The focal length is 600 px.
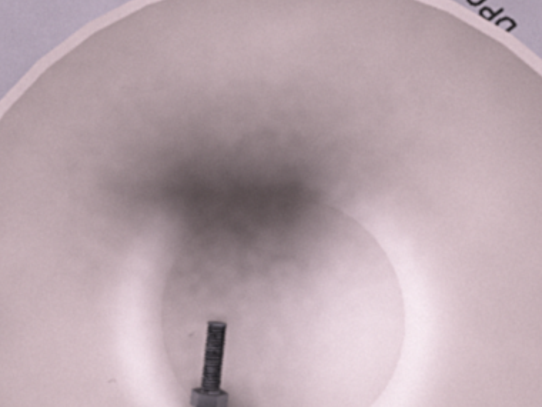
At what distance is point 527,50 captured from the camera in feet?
0.47

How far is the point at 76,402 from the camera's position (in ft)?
0.55

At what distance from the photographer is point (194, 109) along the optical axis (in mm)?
172

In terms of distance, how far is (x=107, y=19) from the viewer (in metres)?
0.15

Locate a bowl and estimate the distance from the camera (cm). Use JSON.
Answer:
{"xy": [338, 263], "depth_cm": 17.7}

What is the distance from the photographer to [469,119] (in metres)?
0.16

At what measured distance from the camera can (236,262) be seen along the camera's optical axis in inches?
7.02

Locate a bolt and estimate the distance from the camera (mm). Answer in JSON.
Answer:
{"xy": [211, 372], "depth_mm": 169}

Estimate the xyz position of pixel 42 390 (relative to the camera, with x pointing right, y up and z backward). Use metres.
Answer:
(-0.064, -0.052, -0.164)

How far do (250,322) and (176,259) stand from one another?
0.095 ft

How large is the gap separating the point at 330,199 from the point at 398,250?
0.03 meters

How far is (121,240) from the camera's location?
6.97 inches

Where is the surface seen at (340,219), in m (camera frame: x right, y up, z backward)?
(0.021, -0.005, -0.178)

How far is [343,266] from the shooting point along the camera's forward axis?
0.582 feet
